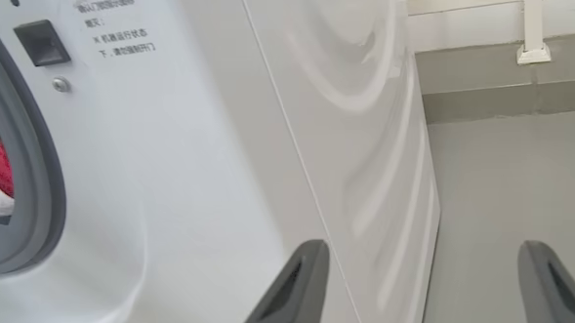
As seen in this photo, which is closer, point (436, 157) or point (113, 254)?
point (113, 254)

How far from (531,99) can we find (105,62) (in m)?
0.89

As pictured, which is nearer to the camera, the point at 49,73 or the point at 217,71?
the point at 217,71

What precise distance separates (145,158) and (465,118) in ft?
2.81

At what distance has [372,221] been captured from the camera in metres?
0.43

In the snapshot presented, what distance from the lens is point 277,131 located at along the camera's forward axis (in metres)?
0.29

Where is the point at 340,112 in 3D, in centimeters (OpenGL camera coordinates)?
(4.1, 3.8, -37.3)

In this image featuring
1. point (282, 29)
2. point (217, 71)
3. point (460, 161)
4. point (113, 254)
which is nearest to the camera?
point (217, 71)

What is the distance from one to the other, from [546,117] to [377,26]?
24.05 inches

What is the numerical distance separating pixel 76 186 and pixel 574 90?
89.2 cm

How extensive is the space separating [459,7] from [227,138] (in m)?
0.90

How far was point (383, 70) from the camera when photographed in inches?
19.07

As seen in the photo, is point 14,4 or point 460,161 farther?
point 460,161

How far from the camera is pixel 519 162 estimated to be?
2.659 ft

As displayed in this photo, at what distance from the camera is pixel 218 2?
9.61 inches

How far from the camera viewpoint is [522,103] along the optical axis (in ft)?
3.04

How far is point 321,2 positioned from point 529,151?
0.64m

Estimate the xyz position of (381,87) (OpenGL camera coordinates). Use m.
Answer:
(0.094, 0.074, -0.475)

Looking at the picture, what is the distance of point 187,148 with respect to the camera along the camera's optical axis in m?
0.27

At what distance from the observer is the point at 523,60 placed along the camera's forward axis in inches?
38.35

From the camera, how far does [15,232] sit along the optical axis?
395mm

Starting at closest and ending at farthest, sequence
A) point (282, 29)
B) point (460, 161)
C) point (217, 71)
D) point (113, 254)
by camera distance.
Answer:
point (217, 71) → point (282, 29) → point (113, 254) → point (460, 161)

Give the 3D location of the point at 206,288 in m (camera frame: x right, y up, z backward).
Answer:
(-0.051, -0.084, -0.333)
